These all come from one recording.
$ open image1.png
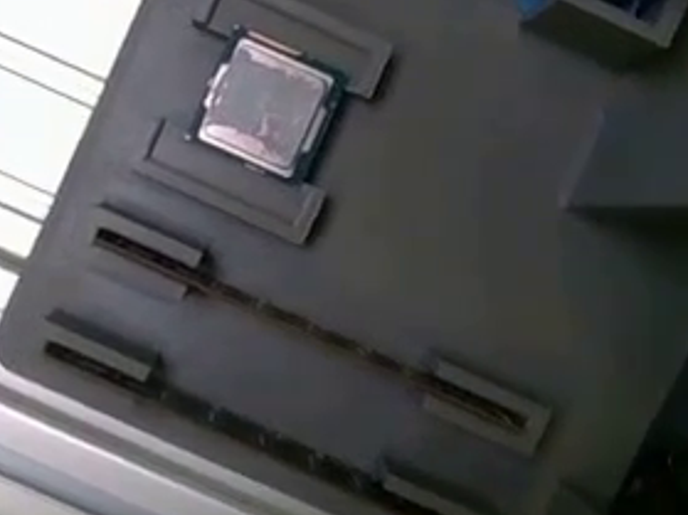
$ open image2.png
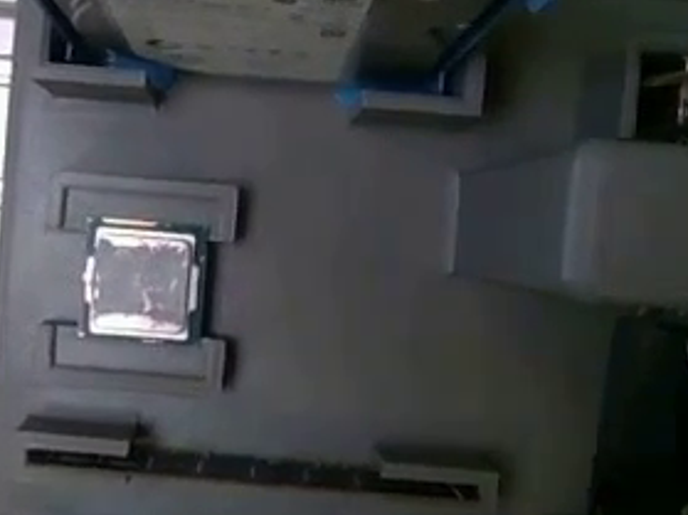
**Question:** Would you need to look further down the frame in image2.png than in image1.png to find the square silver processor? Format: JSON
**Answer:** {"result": "yes"}

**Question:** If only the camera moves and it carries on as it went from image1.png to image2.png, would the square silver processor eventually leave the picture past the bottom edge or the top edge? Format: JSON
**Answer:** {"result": "the bottom edge"}

